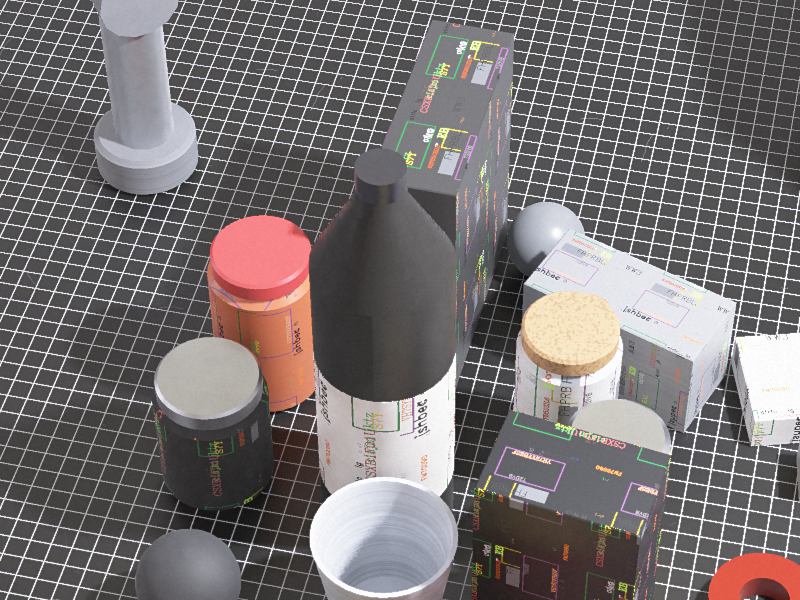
Input: Okay, the bottle at [384, 336] versus the surface at [684, 304]: which one's closer to the camera?
Output: bottle at [384, 336]
Input: Okay, the jar at [213, 423] versus the surface at [687, 94]: which one's closer to the camera?
Output: jar at [213, 423]
Input: Okay, the box at [652, 323] versus the surface at [408, 23]: which one's closer to the camera?
Output: box at [652, 323]
Input: what depth is the surface at [796, 534] at
(Unit: metres)
Output: 1.50
